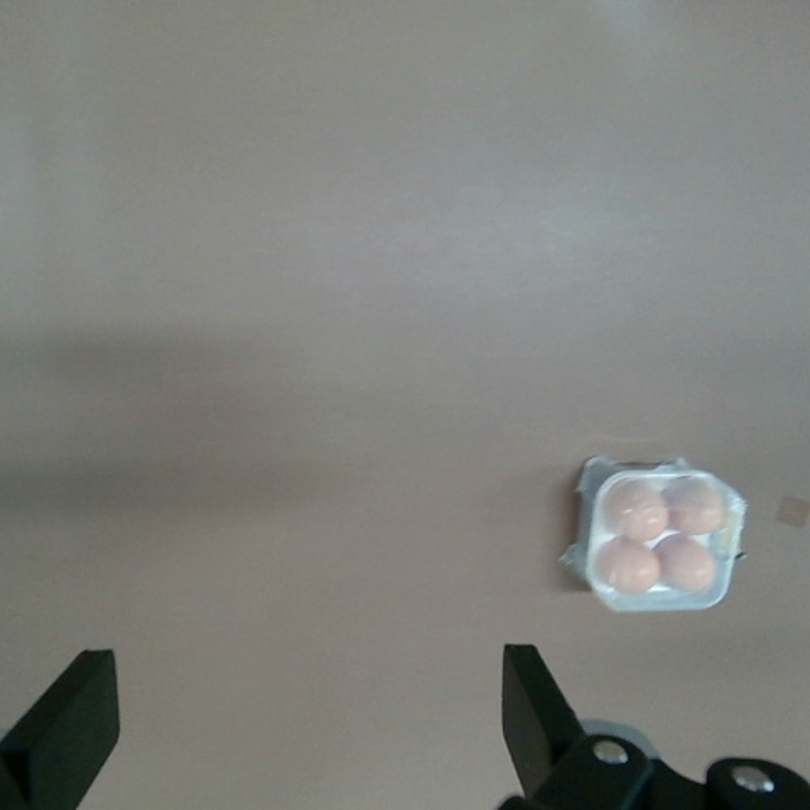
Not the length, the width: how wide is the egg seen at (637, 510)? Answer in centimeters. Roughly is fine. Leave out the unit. 4
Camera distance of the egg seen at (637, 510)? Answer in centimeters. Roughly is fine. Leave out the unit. 46
